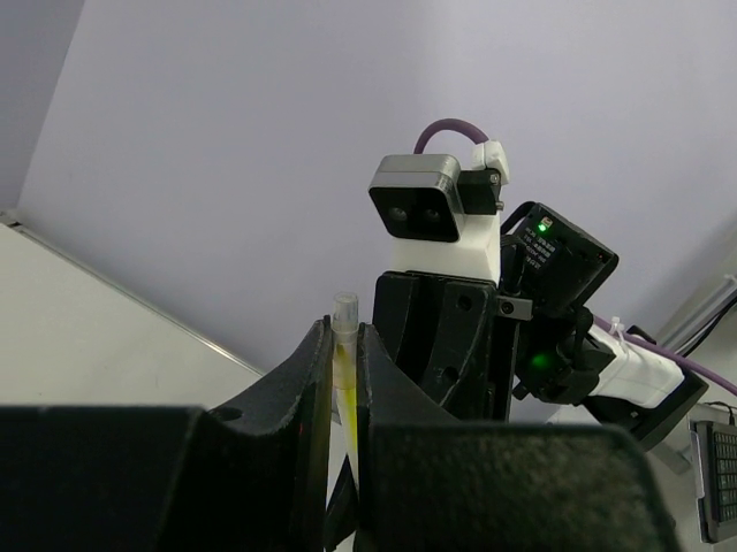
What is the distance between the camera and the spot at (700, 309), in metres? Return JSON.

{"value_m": 0.689}

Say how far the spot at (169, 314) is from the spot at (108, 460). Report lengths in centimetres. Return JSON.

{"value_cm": 82.7}

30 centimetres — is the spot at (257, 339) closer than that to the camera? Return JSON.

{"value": false}

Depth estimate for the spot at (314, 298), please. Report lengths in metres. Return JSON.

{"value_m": 0.765}

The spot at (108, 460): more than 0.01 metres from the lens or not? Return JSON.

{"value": true}

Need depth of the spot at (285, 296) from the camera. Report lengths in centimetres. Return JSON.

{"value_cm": 76.8}

